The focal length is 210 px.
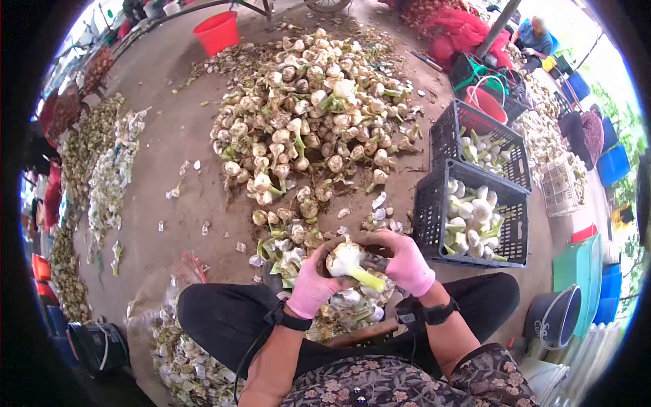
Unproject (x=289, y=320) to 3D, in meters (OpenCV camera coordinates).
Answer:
(-0.077, 0.193, 0.288)

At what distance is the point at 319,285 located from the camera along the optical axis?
0.306 meters

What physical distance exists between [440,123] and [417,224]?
44.0cm

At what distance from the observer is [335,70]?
67.4 centimetres

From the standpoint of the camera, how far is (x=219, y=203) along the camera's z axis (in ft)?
2.353

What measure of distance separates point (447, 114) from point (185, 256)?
115.9cm

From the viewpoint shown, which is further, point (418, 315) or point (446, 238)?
point (446, 238)

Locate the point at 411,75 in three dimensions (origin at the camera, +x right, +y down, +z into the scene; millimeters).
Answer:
(419, -710, 975)

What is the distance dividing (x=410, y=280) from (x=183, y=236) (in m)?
0.829

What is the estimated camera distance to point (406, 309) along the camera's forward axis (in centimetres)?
30.6

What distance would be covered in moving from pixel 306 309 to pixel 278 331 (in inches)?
2.52

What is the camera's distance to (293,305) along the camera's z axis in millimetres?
292

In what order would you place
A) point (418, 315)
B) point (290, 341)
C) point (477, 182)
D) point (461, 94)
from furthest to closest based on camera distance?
1. point (461, 94)
2. point (477, 182)
3. point (418, 315)
4. point (290, 341)

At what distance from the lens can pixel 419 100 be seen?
0.913 meters

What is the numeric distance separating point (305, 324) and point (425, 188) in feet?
1.995

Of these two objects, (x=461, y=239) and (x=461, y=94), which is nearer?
(x=461, y=239)

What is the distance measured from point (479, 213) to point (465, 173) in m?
0.141

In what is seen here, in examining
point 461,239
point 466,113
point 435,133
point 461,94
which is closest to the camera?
point 461,239

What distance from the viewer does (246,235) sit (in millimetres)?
689

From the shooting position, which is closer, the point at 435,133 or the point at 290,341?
the point at 290,341

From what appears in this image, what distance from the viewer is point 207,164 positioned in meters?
0.759

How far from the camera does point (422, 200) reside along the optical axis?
2.353 feet

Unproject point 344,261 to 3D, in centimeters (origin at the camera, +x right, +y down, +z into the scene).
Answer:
(1.1, 9.6, 32.1)
